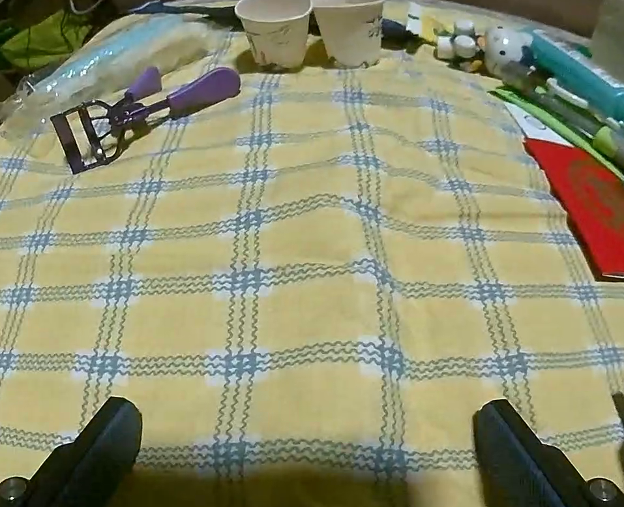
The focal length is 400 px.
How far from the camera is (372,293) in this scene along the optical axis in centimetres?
12.9

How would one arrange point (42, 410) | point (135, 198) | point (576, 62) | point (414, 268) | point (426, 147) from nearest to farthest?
point (42, 410), point (414, 268), point (135, 198), point (426, 147), point (576, 62)

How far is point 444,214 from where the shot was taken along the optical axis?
0.157 m

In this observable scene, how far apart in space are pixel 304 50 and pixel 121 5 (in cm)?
88.8

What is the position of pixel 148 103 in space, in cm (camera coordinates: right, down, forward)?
(-9.7, -9.2, 21.8)

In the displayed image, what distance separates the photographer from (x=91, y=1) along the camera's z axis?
836 mm

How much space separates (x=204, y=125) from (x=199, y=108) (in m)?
0.018

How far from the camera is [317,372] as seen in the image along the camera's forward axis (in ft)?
0.365

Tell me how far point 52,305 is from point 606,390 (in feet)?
0.660

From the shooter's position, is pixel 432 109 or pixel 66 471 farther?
pixel 432 109

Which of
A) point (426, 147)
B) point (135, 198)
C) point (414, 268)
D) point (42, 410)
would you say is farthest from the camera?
point (426, 147)

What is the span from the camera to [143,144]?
0.190m

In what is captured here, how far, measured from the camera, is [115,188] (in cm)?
16.8

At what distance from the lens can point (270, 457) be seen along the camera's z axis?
0.314 feet

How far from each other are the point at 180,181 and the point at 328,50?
144 mm

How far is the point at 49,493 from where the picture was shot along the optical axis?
0.057m

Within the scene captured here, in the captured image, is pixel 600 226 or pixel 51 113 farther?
pixel 51 113

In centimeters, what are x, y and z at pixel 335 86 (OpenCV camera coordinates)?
(1.4, -9.8, 22.2)

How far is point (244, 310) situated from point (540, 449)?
9.4 centimetres

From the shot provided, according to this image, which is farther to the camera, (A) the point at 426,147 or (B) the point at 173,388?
(A) the point at 426,147

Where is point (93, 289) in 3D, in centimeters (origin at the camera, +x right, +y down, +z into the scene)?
(-7.9, 1.2, 13.1)

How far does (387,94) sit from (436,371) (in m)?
0.165

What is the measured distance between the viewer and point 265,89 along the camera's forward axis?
21.8cm
